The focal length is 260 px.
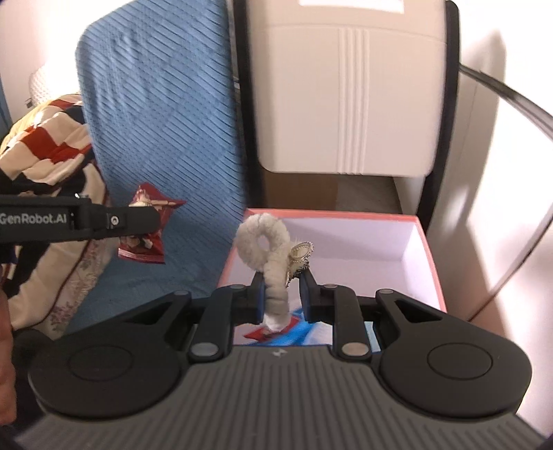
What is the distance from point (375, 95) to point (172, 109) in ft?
1.032

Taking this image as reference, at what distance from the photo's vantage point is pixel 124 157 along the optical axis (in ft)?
1.437

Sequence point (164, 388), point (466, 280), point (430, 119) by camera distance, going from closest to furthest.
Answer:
point (164, 388), point (430, 119), point (466, 280)

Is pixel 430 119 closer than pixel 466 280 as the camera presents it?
Yes

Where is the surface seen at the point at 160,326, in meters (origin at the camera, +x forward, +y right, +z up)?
(0.062, -0.035, -0.032)

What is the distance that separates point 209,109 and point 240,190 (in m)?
0.144

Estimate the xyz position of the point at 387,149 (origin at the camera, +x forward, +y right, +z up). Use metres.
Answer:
(0.354, 0.160, 0.100)

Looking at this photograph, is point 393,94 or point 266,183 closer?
point 393,94

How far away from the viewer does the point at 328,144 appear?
1.203 ft

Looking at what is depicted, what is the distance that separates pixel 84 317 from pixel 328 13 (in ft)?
2.286

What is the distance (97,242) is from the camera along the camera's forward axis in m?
0.476

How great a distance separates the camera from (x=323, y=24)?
270mm

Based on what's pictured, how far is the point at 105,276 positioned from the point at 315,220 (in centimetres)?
49.2

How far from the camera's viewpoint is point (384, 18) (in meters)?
0.248

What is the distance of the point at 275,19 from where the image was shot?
0.897 ft

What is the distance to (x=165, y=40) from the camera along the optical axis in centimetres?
30.2

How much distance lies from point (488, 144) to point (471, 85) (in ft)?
0.490

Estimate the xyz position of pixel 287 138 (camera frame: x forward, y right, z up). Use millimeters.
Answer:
(372, 8, 114)

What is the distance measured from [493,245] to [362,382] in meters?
0.455

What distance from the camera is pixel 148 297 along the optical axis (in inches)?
17.58

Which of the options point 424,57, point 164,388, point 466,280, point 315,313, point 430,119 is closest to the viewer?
point 164,388

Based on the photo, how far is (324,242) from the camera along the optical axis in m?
0.443

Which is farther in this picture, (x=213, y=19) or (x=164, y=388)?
(x=213, y=19)
